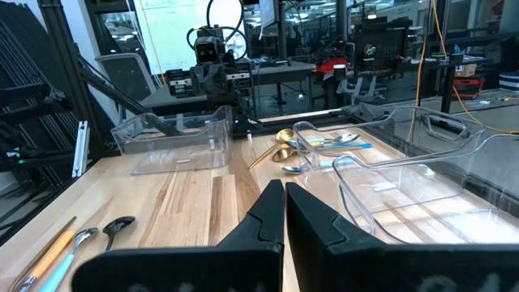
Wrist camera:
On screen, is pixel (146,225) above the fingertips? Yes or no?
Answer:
No
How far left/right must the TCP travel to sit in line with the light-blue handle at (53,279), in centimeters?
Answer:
26.9 cm left
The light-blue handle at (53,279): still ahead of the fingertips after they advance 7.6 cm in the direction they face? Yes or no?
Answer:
Yes
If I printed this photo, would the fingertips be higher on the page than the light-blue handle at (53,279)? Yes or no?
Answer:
Yes
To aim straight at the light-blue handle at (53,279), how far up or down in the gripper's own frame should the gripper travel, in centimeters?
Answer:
20.8 cm down
